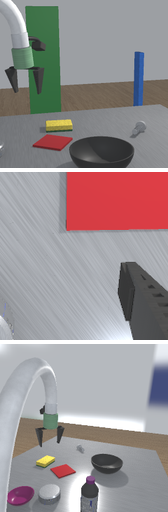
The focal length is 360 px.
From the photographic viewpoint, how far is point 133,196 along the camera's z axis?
309mm

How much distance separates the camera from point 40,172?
29.8 cm

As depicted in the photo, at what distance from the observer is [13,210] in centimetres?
30.8

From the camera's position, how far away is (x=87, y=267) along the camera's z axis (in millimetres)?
338
